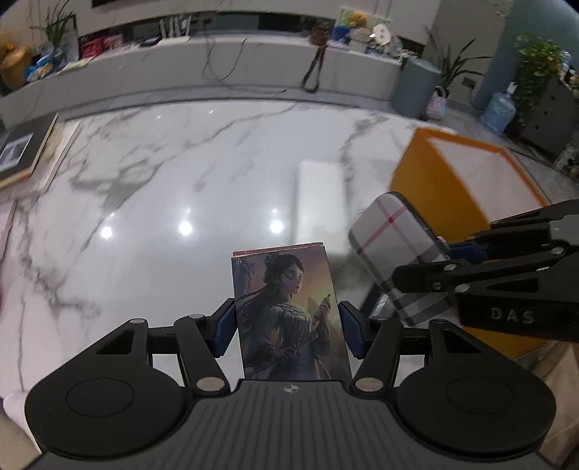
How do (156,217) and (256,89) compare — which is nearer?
(156,217)

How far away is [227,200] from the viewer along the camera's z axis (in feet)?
1.10

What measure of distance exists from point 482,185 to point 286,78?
1474mm

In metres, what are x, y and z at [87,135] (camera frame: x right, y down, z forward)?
(-0.412, -0.215, 0.399)

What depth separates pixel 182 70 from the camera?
1315 millimetres

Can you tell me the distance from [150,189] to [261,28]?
1.74 meters

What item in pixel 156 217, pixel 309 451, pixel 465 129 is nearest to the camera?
pixel 309 451

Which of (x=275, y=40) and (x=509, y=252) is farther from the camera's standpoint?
(x=275, y=40)

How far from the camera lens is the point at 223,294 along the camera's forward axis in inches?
10.29

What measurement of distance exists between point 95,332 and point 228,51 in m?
1.63

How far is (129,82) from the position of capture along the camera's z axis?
1.27 m

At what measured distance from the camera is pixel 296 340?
5.23 inches

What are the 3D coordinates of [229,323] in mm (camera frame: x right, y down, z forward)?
(-30, 40, 126)

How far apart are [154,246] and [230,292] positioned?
4.20 inches

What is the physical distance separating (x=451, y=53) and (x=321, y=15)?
3.400ft

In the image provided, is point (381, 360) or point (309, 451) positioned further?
point (381, 360)

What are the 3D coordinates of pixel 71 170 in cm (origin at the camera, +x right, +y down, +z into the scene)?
(-37.7, -12.3, 33.8)

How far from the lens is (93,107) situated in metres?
1.25

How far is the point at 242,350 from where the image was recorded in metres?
0.13

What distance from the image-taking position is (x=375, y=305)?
241 mm

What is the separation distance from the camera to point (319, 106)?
539mm

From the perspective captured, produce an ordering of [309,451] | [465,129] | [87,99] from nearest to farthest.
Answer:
[309,451] < [87,99] < [465,129]

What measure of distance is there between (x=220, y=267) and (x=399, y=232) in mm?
186
